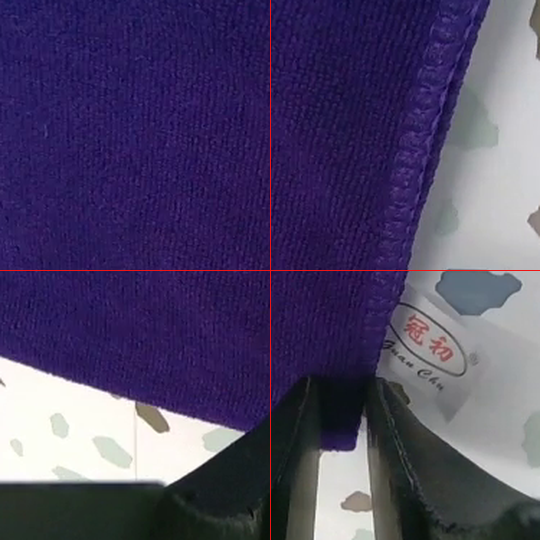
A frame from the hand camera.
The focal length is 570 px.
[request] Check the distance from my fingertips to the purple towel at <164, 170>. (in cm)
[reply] 7.0 centimetres.
